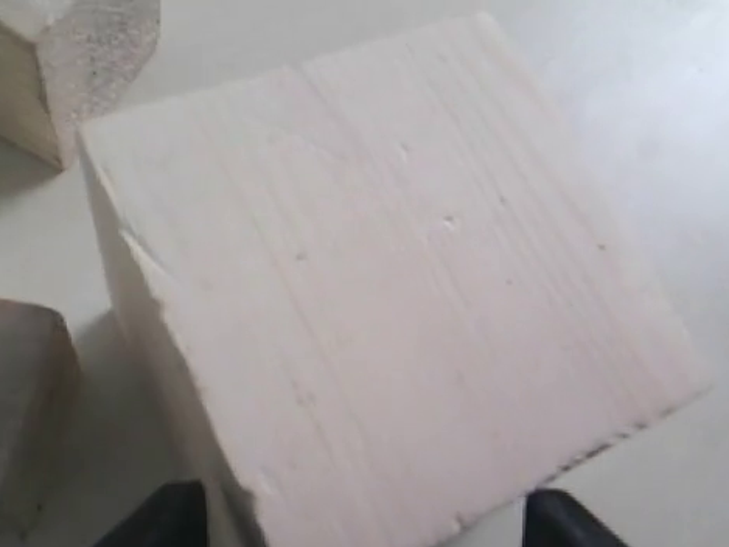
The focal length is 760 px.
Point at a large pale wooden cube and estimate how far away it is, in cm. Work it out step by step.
Pixel: (392, 314)
Opposite edges: (287, 67), (486, 511)
Span in pixels = √((486 - 287)² + (511 - 67)²) = 487 px
Real span ≈ 7.6 cm
Distance from the camera = focal length · real span / span in pixels = 760 · 7.6 / 487 = 11.9 cm
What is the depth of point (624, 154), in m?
0.24
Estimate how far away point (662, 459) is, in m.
0.21
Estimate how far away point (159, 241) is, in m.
0.11
